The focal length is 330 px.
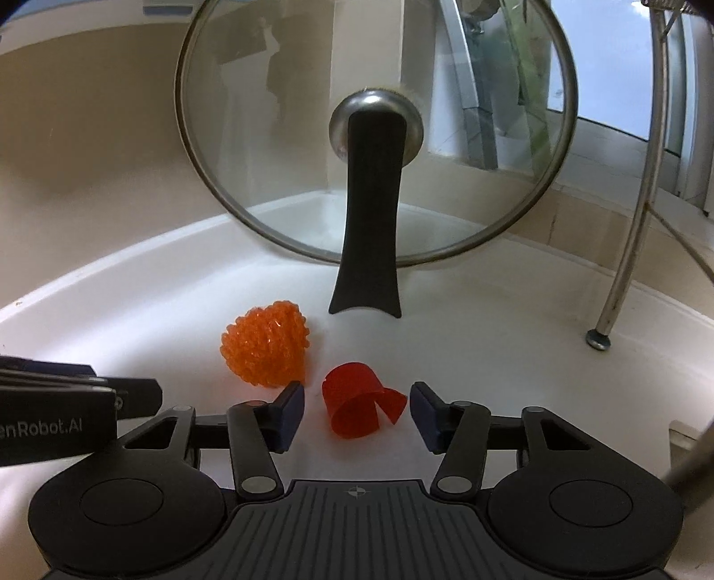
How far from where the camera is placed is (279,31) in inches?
10.43

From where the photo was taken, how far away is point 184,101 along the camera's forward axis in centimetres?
21.3

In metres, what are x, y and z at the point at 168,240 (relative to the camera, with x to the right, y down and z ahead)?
(-0.169, -0.062, 0.271)

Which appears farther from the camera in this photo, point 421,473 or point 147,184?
point 147,184

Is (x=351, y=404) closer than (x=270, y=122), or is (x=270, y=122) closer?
(x=351, y=404)

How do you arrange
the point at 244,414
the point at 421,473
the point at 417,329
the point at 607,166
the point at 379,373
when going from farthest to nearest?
the point at 607,166 → the point at 417,329 → the point at 379,373 → the point at 421,473 → the point at 244,414

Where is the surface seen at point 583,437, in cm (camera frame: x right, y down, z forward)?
(5.9, 3.3, 6.5)

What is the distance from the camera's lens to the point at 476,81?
0.908 ft

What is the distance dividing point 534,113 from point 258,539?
1.246 ft

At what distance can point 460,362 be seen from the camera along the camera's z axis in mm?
231

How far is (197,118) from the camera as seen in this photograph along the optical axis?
0.239 m

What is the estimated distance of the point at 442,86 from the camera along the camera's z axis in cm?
35.7

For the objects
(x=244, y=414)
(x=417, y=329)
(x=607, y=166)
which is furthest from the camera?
(x=607, y=166)

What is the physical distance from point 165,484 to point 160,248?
26.9 centimetres

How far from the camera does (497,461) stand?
0.151 metres

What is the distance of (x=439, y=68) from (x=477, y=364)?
364 mm

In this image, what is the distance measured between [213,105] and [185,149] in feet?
0.166

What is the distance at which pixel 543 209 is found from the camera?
28.2cm

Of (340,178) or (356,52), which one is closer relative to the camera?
(356,52)

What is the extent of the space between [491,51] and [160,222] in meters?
0.391

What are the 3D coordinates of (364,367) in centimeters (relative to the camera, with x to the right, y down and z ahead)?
(0.7, 3.2, 17.4)

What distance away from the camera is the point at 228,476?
14.5cm

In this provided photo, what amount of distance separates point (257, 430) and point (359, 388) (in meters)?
0.084
